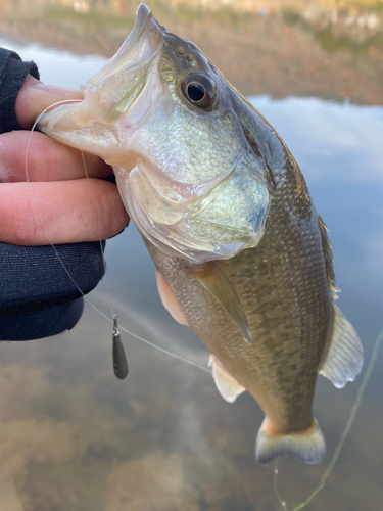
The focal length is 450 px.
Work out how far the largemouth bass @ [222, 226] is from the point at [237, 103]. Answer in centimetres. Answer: about 5.0 centimeters
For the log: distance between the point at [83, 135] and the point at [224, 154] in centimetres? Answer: about 5.3 centimeters
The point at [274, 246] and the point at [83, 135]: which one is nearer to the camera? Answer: the point at [83, 135]
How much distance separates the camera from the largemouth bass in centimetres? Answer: about 17.4 centimeters
